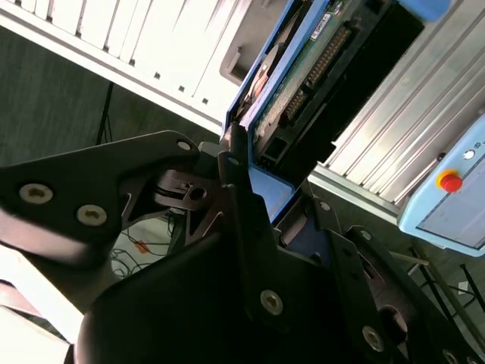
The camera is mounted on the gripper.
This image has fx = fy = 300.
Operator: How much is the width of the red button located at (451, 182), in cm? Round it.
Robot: Approx. 4 cm.
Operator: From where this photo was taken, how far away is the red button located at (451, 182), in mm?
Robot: Approx. 476 mm.
